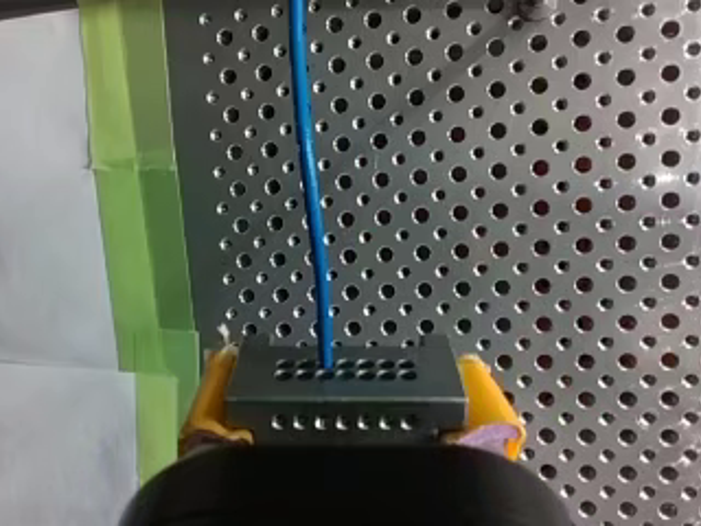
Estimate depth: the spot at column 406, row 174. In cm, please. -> Around 34.8 centimetres
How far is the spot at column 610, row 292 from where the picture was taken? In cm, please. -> Around 33.7 centimetres
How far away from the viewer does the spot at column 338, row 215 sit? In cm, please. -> Around 35.7 centimetres
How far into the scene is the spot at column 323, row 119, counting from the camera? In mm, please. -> Around 352 millimetres
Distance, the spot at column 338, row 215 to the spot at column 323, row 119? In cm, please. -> Around 5.1 centimetres
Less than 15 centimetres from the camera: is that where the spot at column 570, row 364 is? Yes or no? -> No
